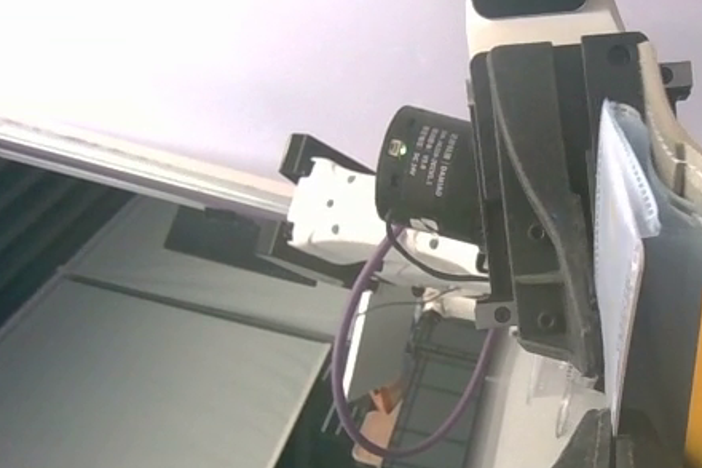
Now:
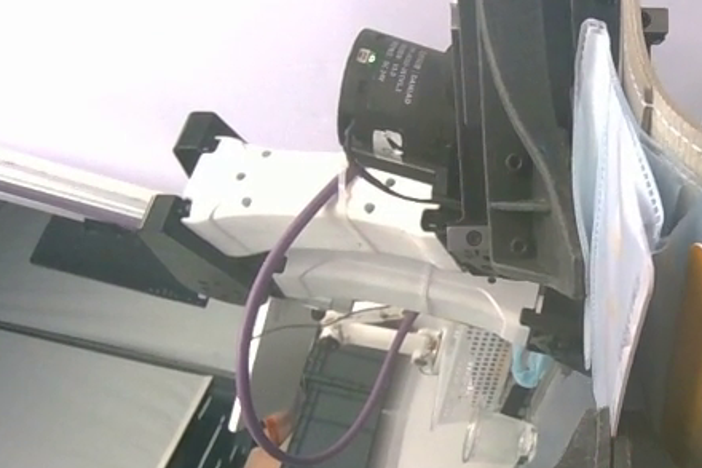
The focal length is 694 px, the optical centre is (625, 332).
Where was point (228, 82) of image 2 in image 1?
[325, 70]
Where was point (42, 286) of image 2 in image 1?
[184, 262]
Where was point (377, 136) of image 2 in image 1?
moved
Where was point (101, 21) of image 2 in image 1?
[210, 19]
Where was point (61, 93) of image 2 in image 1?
[180, 90]
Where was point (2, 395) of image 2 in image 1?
[156, 361]
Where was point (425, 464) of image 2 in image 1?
[526, 429]
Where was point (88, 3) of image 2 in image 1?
[198, 3]
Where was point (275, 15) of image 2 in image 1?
[365, 1]
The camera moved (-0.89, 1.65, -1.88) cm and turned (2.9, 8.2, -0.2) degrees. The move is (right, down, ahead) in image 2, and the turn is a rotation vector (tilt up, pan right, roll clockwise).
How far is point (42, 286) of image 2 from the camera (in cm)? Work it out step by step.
In image 1: (184, 262)
Lens distortion: too large to triangulate
Estimated depth ≈ 290.2 cm
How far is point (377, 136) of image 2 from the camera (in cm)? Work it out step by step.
In image 1: it moved, so can't triangulate
Estimated depth ≈ 31.2 cm
